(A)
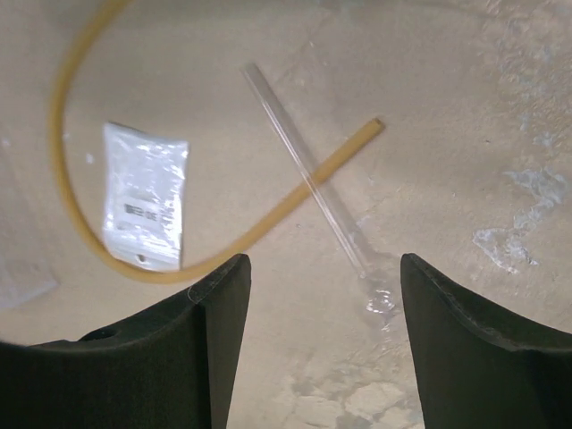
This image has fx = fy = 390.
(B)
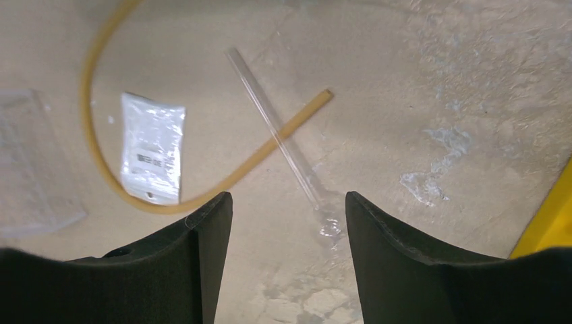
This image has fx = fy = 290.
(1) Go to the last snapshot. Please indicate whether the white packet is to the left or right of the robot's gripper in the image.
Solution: left
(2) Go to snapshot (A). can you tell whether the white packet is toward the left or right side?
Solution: left
